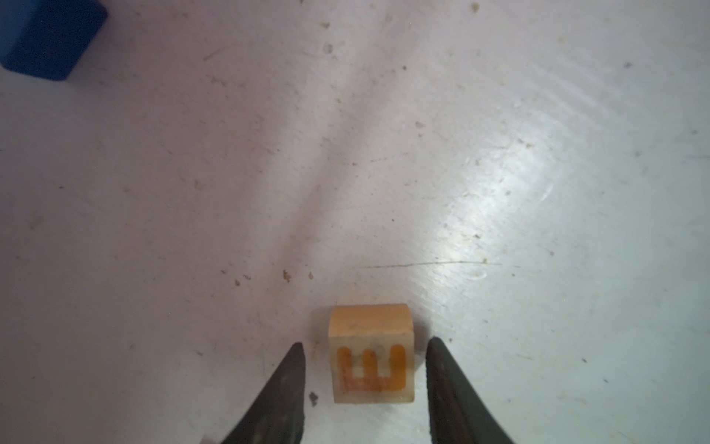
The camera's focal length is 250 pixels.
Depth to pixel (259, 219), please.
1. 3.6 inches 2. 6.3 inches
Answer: 1
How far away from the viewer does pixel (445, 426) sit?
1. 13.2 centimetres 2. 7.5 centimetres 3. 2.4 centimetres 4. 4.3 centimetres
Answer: 2
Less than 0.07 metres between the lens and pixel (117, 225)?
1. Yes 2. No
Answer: 2
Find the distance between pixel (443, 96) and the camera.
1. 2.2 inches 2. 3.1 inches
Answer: 2
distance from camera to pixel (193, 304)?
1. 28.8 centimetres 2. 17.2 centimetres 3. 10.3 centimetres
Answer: 3
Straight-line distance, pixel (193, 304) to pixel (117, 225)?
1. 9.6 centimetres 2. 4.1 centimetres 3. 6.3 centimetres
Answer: 2
